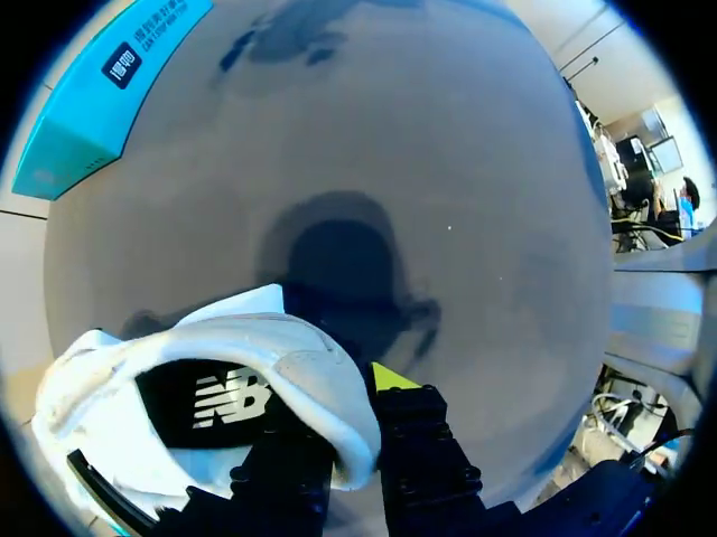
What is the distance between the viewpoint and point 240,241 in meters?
0.154

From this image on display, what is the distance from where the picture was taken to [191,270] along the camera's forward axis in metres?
0.151

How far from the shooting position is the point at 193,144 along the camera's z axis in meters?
0.149

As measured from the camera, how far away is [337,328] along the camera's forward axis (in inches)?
6.27

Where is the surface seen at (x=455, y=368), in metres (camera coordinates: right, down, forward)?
(0.078, 0.075, 0.166)

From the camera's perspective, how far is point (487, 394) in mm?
169

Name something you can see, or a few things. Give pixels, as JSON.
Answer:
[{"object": "black insole", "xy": [219, 397]}]

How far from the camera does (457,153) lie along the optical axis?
16.4 cm

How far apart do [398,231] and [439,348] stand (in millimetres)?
92

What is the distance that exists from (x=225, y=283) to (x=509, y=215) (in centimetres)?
23.3

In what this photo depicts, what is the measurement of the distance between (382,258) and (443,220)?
0.178ft

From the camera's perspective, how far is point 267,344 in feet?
0.234

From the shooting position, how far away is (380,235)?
6.32 inches

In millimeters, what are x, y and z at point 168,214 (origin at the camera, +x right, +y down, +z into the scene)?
(-158, -50, 149)

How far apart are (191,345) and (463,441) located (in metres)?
0.234
